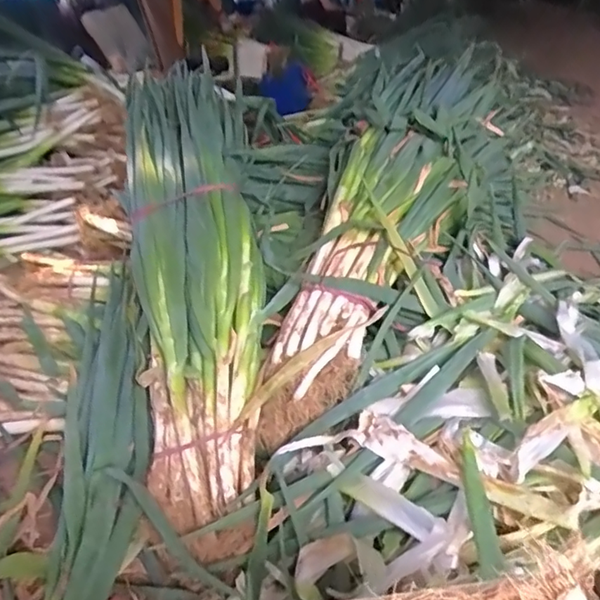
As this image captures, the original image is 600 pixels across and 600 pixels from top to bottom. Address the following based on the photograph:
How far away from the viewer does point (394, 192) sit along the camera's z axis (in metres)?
1.107

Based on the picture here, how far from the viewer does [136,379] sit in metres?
1.000

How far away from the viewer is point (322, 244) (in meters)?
1.060

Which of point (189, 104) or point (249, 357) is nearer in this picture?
point (249, 357)

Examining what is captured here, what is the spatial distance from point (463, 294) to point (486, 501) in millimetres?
435

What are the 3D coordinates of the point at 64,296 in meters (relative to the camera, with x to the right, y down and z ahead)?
(-0.579, -0.008, 1.319)

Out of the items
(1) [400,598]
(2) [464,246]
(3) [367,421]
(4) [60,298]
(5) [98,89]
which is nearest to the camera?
(1) [400,598]

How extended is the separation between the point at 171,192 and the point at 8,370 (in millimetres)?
553

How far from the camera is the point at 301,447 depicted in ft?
3.039

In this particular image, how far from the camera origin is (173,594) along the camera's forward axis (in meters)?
0.810

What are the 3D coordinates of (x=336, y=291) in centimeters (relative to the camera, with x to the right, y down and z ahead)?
(6.8, -1.5, 100.6)

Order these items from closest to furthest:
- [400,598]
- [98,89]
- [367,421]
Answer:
[400,598] < [367,421] < [98,89]

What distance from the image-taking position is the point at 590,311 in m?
1.143

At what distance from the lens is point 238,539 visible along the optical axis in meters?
0.825

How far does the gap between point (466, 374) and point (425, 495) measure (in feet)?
0.752

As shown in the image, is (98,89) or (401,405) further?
(98,89)

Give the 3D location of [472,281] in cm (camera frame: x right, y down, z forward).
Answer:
(35.5, -3.8, 110.4)

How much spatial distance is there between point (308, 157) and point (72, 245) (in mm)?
937

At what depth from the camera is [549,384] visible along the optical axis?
33.47 inches

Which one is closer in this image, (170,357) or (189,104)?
(170,357)

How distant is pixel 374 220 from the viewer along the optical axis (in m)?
1.065

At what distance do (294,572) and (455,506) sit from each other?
9.74 inches

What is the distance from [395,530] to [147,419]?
0.483 m
